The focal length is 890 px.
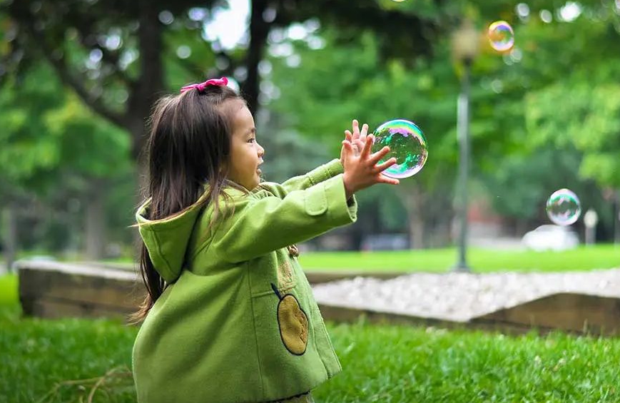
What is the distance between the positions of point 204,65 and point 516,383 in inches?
389

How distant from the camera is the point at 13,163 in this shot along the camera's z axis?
23.0 metres

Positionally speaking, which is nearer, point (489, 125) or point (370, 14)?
point (370, 14)

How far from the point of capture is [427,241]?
1553 inches

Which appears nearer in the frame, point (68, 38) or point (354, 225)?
point (68, 38)

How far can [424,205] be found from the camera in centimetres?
3580

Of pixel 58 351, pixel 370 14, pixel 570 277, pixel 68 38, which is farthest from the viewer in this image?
pixel 68 38

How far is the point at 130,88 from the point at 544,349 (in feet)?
23.8

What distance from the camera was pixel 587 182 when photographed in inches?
1670

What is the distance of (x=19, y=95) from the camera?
898 inches

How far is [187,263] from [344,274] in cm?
646

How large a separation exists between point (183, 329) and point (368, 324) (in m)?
3.87

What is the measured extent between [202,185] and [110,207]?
3735cm

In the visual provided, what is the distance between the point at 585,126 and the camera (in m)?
20.7

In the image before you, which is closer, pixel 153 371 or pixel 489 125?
pixel 153 371

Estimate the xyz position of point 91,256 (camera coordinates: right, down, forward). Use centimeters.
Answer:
(-744, 187, 3015)

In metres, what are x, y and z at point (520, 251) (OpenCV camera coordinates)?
(4.79, 1.14, 20.32)

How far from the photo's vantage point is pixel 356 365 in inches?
192

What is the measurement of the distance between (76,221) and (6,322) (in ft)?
113

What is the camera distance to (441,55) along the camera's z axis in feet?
70.1

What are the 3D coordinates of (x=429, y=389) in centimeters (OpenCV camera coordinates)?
(57, 90, 429)

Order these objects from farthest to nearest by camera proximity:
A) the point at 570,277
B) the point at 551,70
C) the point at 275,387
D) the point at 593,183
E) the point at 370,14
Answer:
1. the point at 593,183
2. the point at 551,70
3. the point at 370,14
4. the point at 570,277
5. the point at 275,387

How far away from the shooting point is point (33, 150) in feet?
73.4
